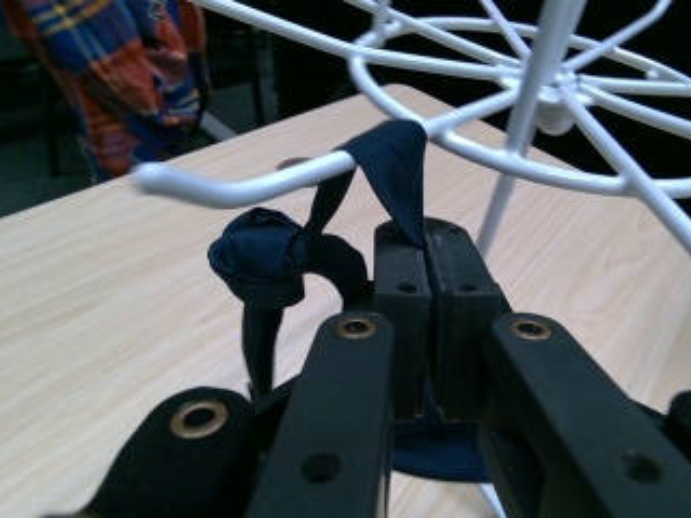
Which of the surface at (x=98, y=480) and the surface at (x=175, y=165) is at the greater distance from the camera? The surface at (x=175, y=165).
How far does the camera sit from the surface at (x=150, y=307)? 309 millimetres.
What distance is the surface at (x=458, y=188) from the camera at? 446 millimetres.
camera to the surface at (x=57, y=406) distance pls 257 millimetres.
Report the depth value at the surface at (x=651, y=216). 444 millimetres.
